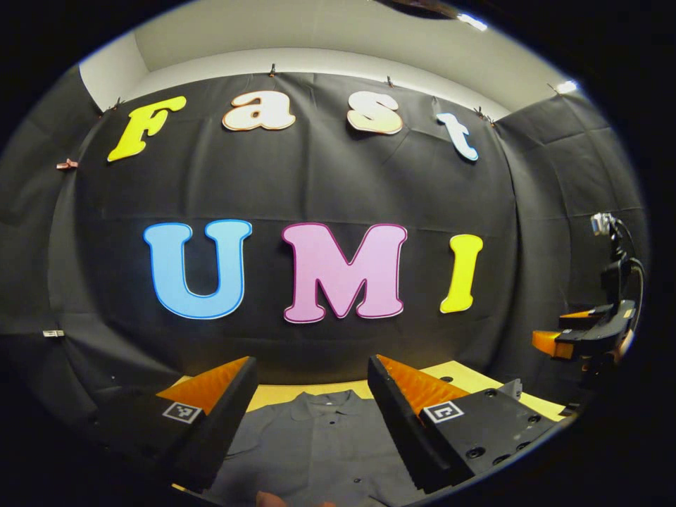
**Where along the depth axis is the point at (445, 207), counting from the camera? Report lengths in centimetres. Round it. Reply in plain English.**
It's about 67 cm away.

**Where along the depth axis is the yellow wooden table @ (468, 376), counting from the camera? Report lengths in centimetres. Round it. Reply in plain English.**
It's about 61 cm away.

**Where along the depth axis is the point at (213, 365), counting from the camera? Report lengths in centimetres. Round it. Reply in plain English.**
It's about 59 cm away.

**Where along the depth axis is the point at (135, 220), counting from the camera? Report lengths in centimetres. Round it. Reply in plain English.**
It's about 47 cm away.

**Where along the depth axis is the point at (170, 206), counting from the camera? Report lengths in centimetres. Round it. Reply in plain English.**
It's about 51 cm away.

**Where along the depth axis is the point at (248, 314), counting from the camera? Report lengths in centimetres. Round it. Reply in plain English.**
It's about 57 cm away.

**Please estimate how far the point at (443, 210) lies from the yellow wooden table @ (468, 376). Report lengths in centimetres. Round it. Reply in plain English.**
Close to 68 cm.

